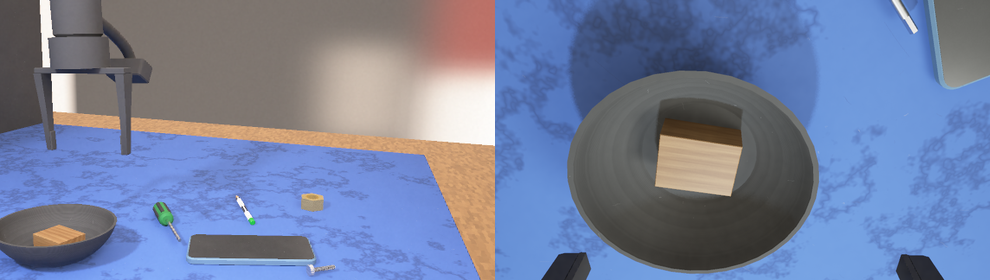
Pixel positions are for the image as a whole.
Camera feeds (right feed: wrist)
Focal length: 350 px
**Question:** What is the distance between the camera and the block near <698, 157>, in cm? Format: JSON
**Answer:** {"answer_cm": 19.3}

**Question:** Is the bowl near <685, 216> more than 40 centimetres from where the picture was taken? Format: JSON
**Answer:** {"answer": false}

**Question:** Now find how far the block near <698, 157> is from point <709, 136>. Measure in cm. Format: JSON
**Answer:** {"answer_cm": 1.3}

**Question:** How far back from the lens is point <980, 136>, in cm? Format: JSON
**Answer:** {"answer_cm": 22.5}

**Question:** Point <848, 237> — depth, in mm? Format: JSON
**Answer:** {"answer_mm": 264}

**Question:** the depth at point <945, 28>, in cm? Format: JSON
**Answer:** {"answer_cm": 18.1}

